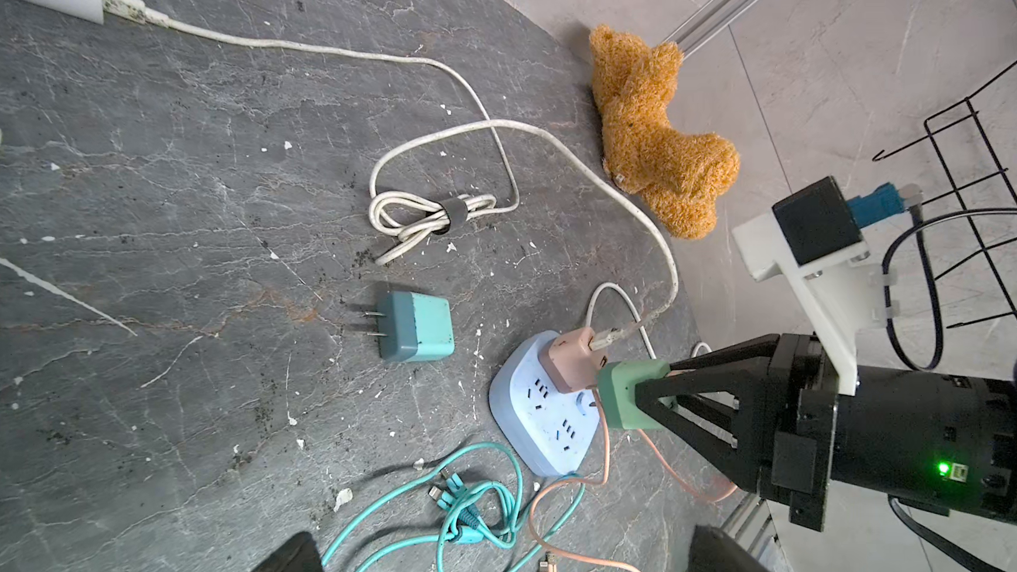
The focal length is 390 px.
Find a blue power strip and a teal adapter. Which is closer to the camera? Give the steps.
Blue power strip: at (546, 421), depth ≈ 31.6 cm
Teal adapter: at (413, 316), depth ≈ 26.1 cm
Comparison: 26.1 < 31.6
Closer to the camera: teal adapter
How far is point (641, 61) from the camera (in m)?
0.510
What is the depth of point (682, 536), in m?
0.462
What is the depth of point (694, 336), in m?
0.659
